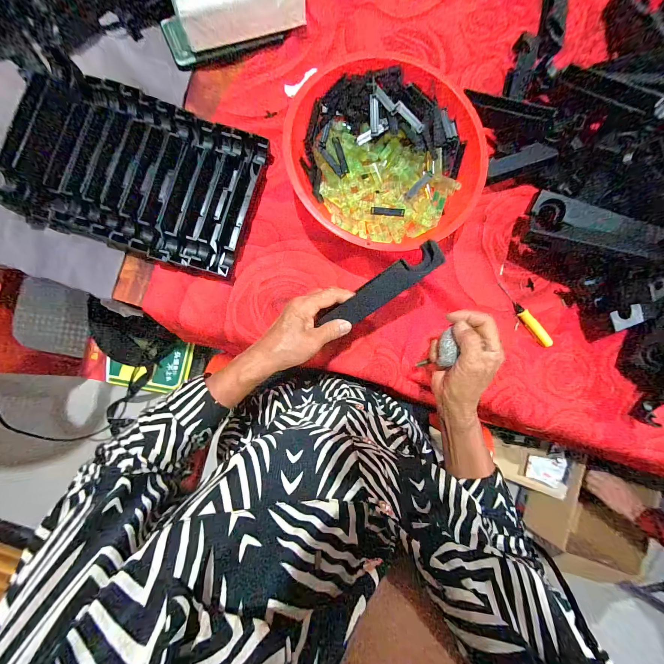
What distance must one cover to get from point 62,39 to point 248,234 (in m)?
0.347

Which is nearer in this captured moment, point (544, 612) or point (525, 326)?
point (544, 612)

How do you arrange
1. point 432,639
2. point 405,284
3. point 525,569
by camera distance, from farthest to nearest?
point 405,284
point 525,569
point 432,639

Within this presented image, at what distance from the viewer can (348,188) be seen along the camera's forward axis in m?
0.394

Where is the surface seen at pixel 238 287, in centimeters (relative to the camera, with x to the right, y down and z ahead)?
(-12.9, -6.0, 39.4)

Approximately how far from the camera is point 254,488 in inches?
8.48

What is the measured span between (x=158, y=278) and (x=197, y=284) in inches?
2.07

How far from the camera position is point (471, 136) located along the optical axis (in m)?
0.368

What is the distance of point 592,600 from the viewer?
4.188 feet

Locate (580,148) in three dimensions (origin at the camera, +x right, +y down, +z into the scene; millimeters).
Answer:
(340, -251, 393)

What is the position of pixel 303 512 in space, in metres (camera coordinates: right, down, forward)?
(-0.020, 0.124, 0.197)

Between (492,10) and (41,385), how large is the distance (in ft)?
4.686

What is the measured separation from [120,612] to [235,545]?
0.195ft

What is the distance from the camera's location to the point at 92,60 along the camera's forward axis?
394mm

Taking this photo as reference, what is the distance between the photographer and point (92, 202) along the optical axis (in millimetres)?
363

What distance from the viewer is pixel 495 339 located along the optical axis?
31.3 cm

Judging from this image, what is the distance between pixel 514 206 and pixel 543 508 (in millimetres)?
922

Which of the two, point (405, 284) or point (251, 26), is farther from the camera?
point (251, 26)

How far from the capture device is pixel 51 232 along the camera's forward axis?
0.379 meters

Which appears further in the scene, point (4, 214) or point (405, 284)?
point (4, 214)

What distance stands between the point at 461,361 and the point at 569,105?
409mm

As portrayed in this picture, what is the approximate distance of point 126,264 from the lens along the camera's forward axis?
382 mm

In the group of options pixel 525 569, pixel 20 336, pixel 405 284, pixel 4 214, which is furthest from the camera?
pixel 20 336
